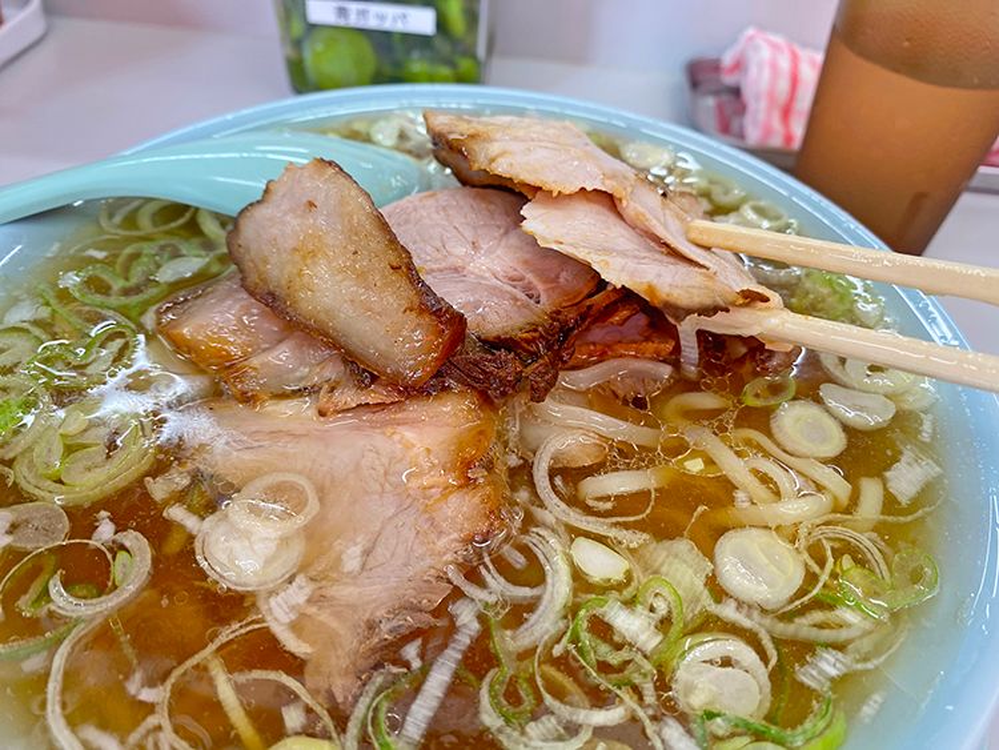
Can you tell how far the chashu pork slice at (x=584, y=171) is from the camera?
Roughly 220 mm
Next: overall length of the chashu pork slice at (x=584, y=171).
Roughly 80 mm
